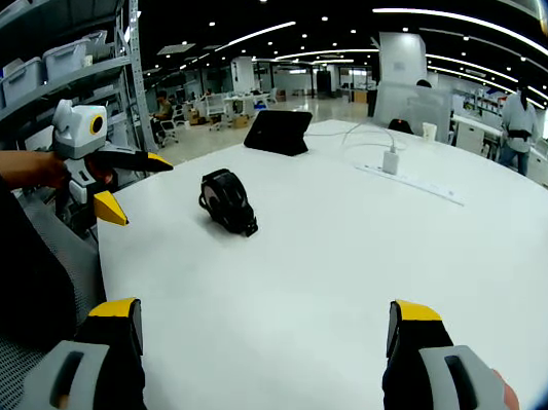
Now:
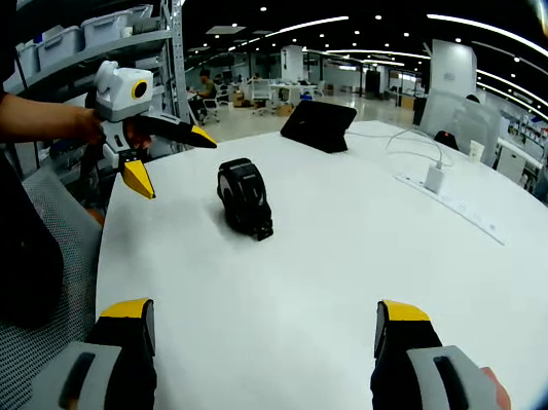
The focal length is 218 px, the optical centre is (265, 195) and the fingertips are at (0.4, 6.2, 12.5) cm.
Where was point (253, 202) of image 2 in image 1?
[237, 205]
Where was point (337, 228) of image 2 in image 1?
[312, 217]
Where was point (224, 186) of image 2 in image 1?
[209, 195]
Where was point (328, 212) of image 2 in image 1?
[301, 205]
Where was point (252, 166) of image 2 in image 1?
[231, 174]
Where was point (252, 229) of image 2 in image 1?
[239, 228]
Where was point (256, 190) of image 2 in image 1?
[239, 193]
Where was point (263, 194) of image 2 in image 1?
[245, 197]
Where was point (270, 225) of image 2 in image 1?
[254, 221]
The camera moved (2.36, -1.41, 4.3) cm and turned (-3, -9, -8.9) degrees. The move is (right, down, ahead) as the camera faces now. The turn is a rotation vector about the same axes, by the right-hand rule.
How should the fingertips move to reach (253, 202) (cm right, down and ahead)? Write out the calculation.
Match in image 1: (237, 205)
Lens distortion: small
Corrected for the turn = (237, 205) rotated by (3, 9, 8.9) degrees = (271, 192)
Parallax in x = 271 - 253 = 18 px
Pixels from centre = 271 - 265 = 6 px
Depth = (focal length × move right - pixels from centre × move ahead) / parallax = (218 × 2.36 - 6 × 4.3) / 18 = (514.48 - 25.8) / 18 = 488.68 / 18 = 27.1 cm
Right of the camera = (x - centre x) × depth / focal length = (253 - 265) × 27.1 / 218 = -1.5 cm
Down from the camera = (y - centre y) × depth / focal length = (202 - 195) × 27.1 / 218 = 0.9 cm
Offset = (right, down, depth) - fingertips = (-1.5, 0.9, 27.1) - (0.4, 6.2, 12.5) = (-1.9, -5.3, 14.6) cm
Between the fingers? no
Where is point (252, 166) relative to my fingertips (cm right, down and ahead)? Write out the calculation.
Match in image 1: (231, 174)
Lens distortion: small
Corrected for the turn = (231, 174) rotated by (3, 9, 8.9) degrees = (270, 160)
Parallax in x = 270 - 252 = 18 px
Pixels from centre = 270 - 265 = 5 px
Depth = (focal length × move right - pixels from centre × move ahead) / parallax = (218 × 2.36 - 5 × 4.3) / 18 = (514.48 - 21.5) / 18 = 492.98 / 18 = 27.4 cm
Right of the camera = (x - centre x) × depth / focal length = (252 - 265) × 27.4 / 218 = -1.6 cm
Down from the camera = (y - centre y) × depth / focal length = (166 - 195) × 27.4 / 218 = -3.6 cm
Offset = (right, down, depth) - fingertips = (-1.6, -3.6, 27.4) - (0.4, 6.2, 12.5) = (-2.0, -9.8, 14.9) cm
Between the fingers? no
